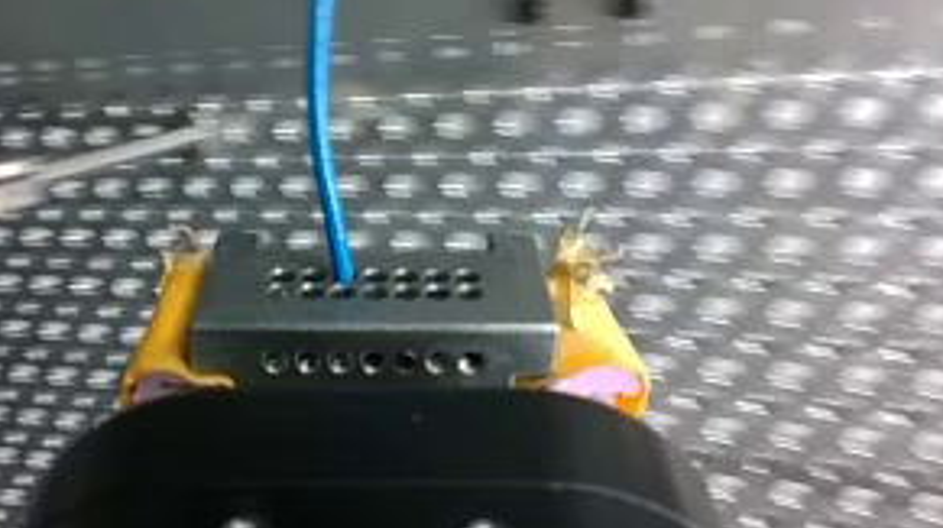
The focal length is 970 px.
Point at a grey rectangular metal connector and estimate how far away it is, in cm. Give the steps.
Position in the image: (442, 319)
Edge pixels: (199, 310), (552, 314)
Span in the image = sqrt((552 - 199)^2 + (314 - 310)^2) = 353 px
True span ≈ 4.1 cm
Distance from the camera = focal length * true span / span in the image = 970 * 4.1 / 353 = 11.3 cm
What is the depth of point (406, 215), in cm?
33.4
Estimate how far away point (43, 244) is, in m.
0.394
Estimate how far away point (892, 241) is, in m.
0.281
